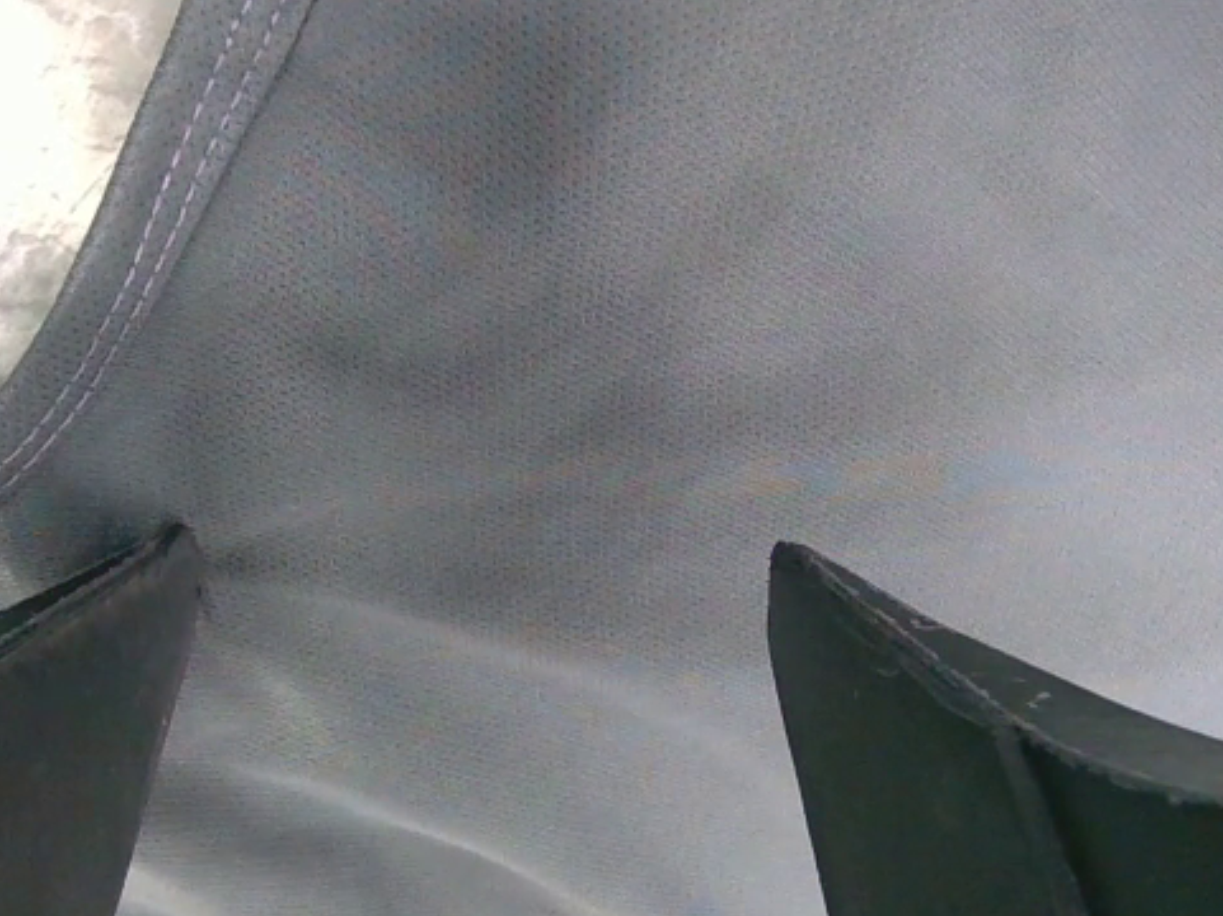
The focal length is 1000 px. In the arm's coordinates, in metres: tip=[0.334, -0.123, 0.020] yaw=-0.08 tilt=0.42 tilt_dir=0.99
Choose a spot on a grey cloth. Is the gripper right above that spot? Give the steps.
Grey cloth: pixel (687, 199)
Going straight down, the gripper lands at: (472, 538)
Offset right in the picture ≈ 0.030 m
Offset up in the picture ≈ 0.052 m
Picture right, in the arm's axes = (cos(yaw), sin(yaw)) = (cos(-0.08), sin(-0.08)) = (0.997, -0.080)
Picture up, in the arm's axes = (-sin(yaw), cos(yaw)) = (0.080, 0.997)
Move = offset right * picture right + offset up * picture up = 0.030 * (0.997, -0.080) + 0.052 * (0.080, 0.997) = (0.034, 0.049) m
Target = tip + move = (0.334, -0.123) + (0.034, 0.049) = (0.368, -0.074) m
Length of the move = sqrt(0.034^2 + 0.049^2) = 0.060 m
Lined up (within 0.02 m)? 0.060 >= 0.02, so no
